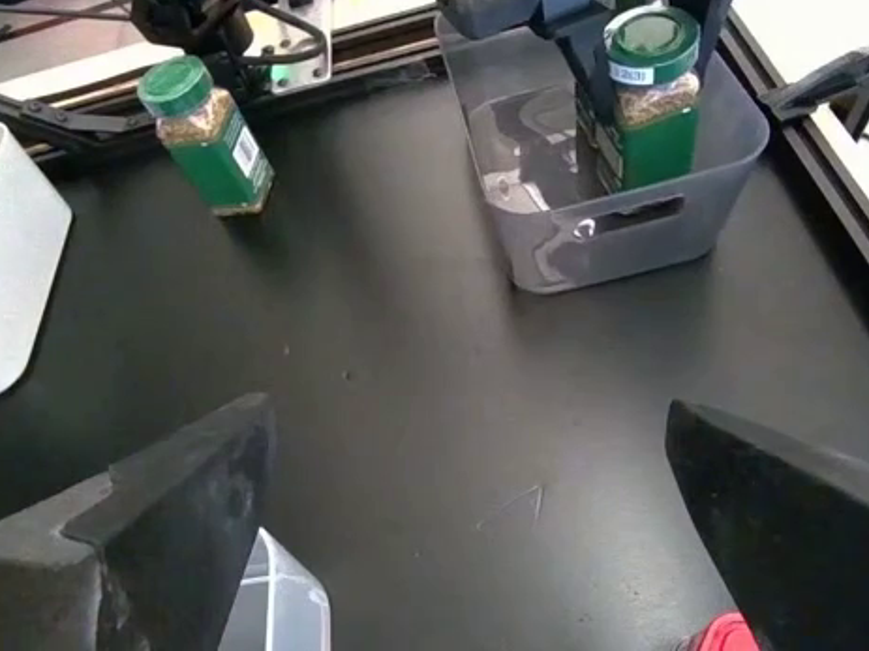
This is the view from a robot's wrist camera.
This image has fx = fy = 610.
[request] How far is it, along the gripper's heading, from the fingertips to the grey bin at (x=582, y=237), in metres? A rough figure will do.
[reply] about 0.21 m
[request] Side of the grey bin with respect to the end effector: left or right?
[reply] right
